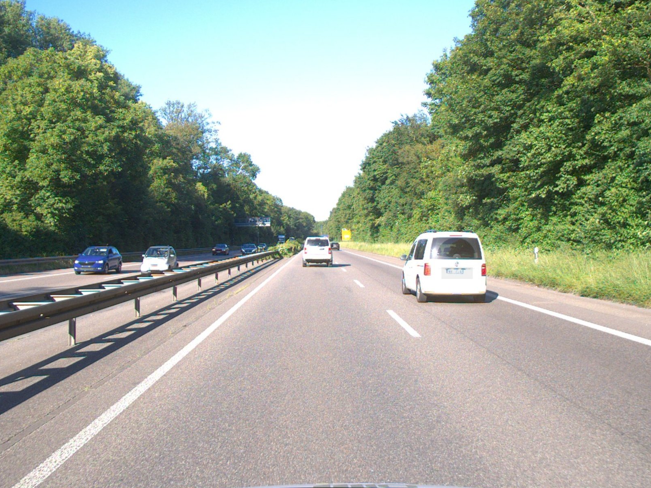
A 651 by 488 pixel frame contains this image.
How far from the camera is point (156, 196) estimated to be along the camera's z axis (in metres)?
77.2

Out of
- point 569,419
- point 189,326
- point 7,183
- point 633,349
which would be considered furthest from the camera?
point 7,183

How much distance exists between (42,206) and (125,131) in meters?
8.46

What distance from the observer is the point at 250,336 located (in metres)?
10.8

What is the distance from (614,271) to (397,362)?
44.1 ft

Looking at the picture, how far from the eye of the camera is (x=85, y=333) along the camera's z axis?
12.6 m

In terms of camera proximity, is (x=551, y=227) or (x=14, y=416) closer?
(x=14, y=416)

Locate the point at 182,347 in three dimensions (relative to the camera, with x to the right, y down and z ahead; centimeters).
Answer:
(-211, 145, 967)

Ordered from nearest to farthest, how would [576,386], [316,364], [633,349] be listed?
[576,386], [316,364], [633,349]

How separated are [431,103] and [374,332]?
58.7 m

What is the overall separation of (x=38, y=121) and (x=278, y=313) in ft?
137

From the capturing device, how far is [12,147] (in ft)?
168

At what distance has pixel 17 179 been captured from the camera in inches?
1884

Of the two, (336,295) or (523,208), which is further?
(523,208)

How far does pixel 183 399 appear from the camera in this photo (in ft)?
21.2

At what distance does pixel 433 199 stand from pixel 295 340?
56.1 meters

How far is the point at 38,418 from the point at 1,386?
2.21 metres

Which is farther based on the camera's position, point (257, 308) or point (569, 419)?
point (257, 308)

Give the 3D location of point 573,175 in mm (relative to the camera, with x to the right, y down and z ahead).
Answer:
(10443, -2743, 27613)

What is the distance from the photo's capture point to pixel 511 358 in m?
8.92

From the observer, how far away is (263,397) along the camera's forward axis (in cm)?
646

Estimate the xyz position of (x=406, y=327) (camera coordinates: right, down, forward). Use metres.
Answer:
(1.48, 1.46, 11.99)

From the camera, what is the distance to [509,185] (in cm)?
3667
